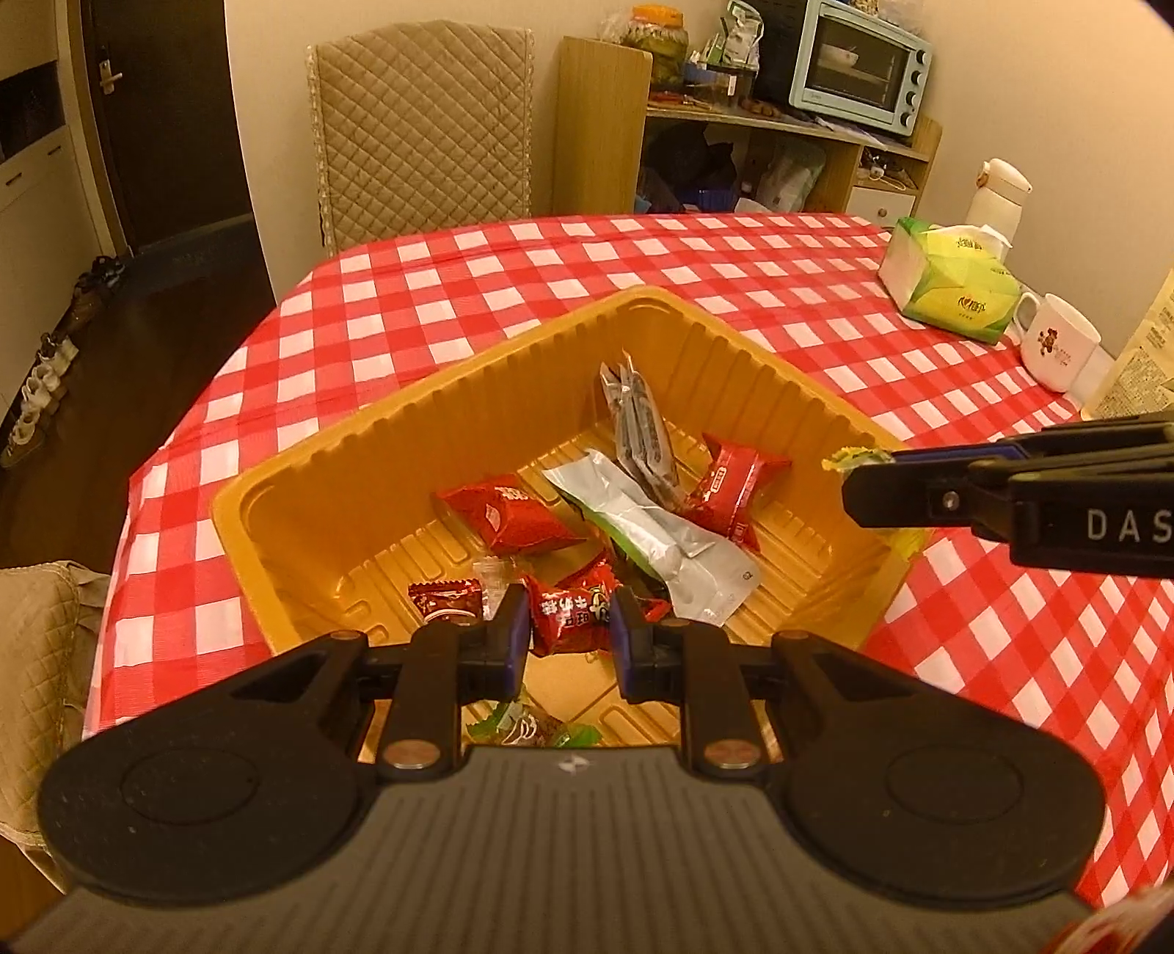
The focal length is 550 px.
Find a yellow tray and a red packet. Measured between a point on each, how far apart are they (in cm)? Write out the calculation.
Yellow tray: pixel (328, 531), depth ≈ 23.5 cm
Red packet: pixel (507, 518), depth ≈ 23.9 cm
Offset in the image plane ≈ 8.5 cm
Depth offset = 23.9 - 23.5 = 0.4 cm
Total distance = √(offset in the image plane² + depth offset²) = √(8.5² + 0.4²) = 8.5 cm
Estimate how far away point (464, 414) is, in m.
0.26
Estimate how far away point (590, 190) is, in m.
1.06
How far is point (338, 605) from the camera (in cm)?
23.7
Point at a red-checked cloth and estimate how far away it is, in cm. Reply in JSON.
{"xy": [919, 385], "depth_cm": 39.5}
